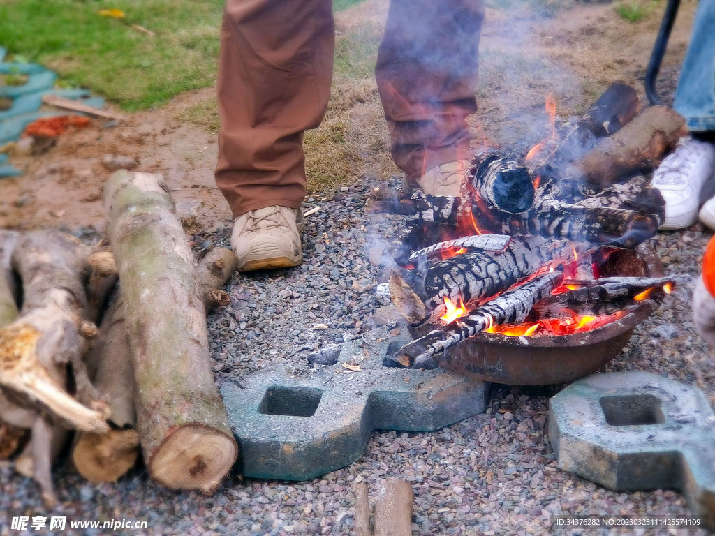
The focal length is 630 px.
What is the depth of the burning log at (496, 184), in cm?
212.5
